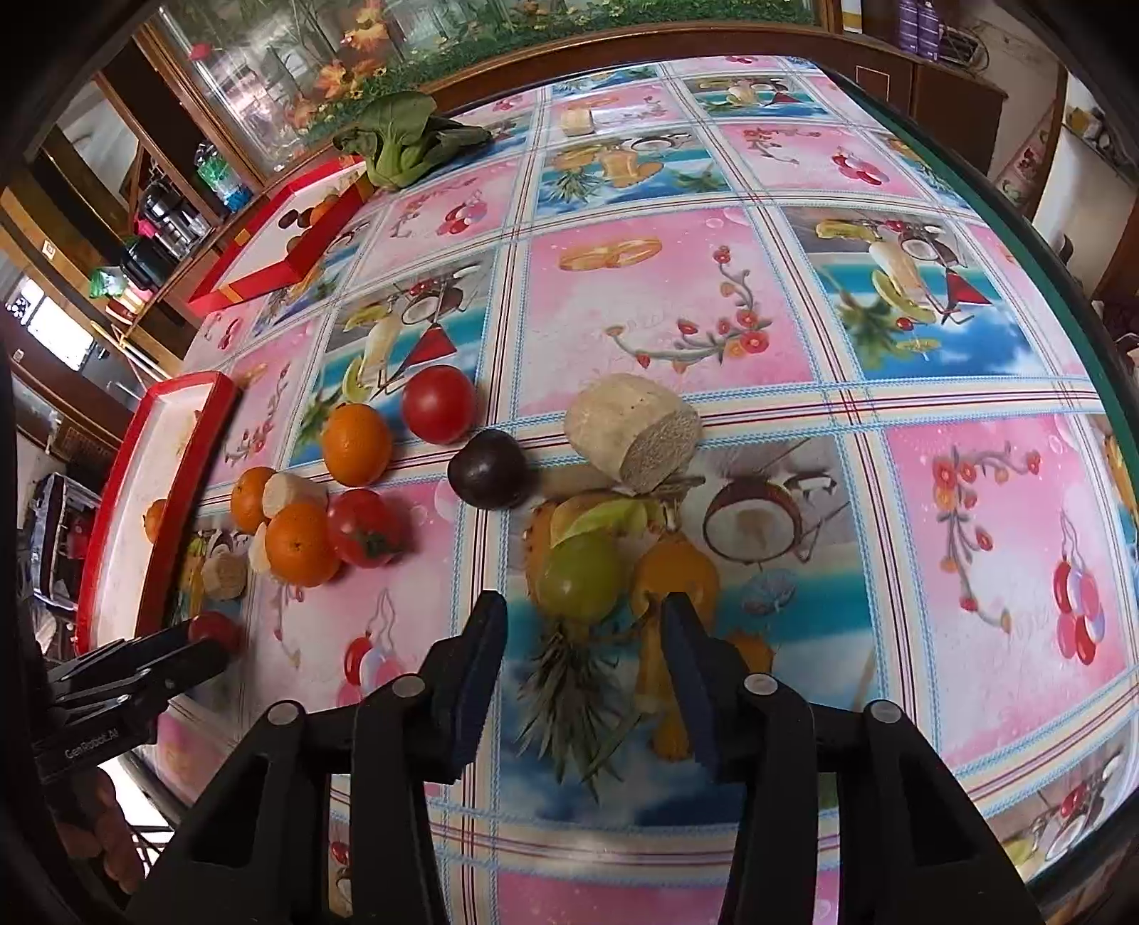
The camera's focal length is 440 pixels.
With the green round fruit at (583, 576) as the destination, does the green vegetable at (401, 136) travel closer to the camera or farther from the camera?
closer

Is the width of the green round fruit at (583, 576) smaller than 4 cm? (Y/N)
Y

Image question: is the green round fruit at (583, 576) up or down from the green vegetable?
down

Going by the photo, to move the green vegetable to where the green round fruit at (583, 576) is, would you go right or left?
right

